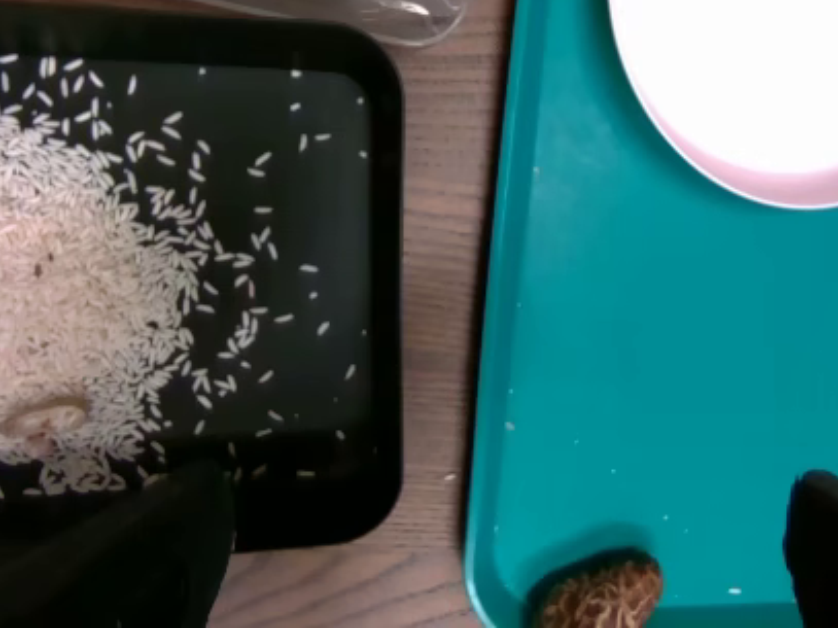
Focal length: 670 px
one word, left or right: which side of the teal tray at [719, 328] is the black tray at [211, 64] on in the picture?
left
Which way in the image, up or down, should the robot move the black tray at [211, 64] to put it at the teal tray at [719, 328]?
down
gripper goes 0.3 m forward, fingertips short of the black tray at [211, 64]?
no
